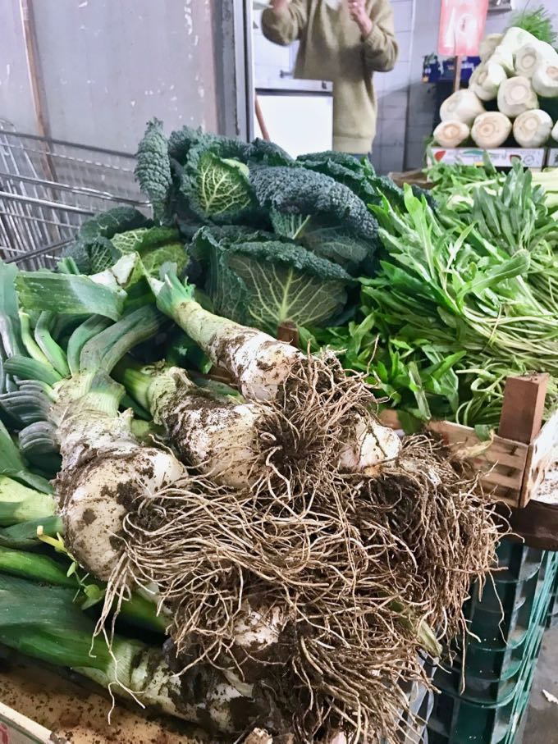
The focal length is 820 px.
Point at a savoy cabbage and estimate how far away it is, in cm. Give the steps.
Pixel: (269, 280)
Endpoints: (194, 254), (346, 302)
Size in pixels = √((346 - 194)² + (302 - 254)²) = 159 px
Actual size ≈ 22.5 cm
Distance from the camera = focal length · actual size / size in pixels = 820 · 22.5 / 159 = 116.0 cm
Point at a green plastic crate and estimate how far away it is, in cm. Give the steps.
Pixel: (493, 685)
Endpoints: (444, 692), (537, 658)
Size in pixels = √((537 - 444)² + (692 - 658)²) = 99 px
Actual size ≈ 13.4 cm
Distance from the camera = focal length · actual size / size in pixels = 820 · 13.4 / 99 = 111.0 cm
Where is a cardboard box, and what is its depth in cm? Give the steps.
Pixel: (493, 155)
Endpoints: (432, 155), (544, 157)
Size in pixels = √((544 - 432)² + (157 - 155)²) = 112 px
Actual size ≈ 36.0 cm
Distance from the camera = focal length · actual size / size in pixels = 820 · 36.0 / 112 = 263.6 cm
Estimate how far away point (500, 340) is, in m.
1.103
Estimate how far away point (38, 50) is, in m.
1.748
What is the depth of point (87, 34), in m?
1.672
